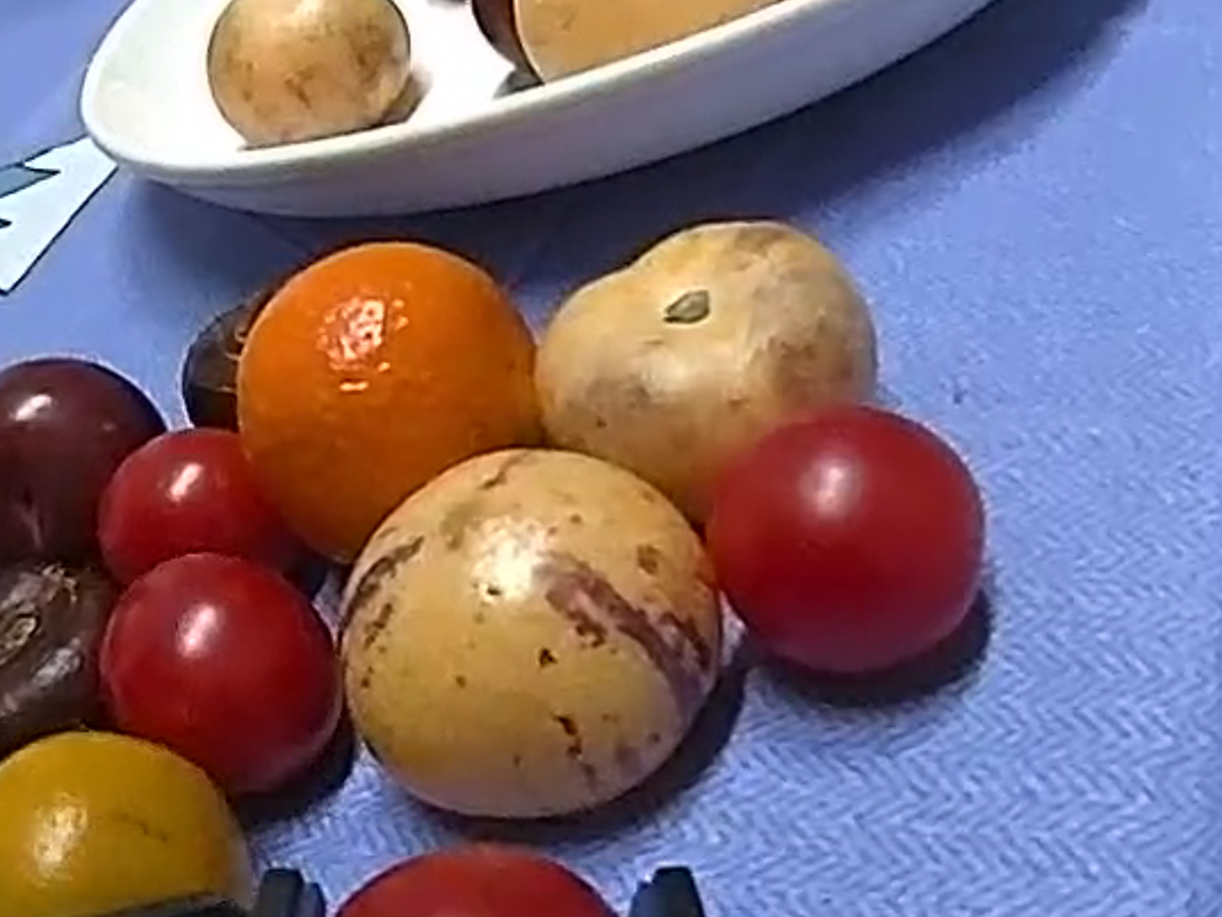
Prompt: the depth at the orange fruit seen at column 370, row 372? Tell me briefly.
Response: Around 17.4 centimetres.

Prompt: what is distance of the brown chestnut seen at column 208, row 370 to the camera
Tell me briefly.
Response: About 22.6 centimetres from the camera.

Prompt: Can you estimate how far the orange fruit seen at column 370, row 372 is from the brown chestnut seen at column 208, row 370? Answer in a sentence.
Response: I get 6.1 centimetres.

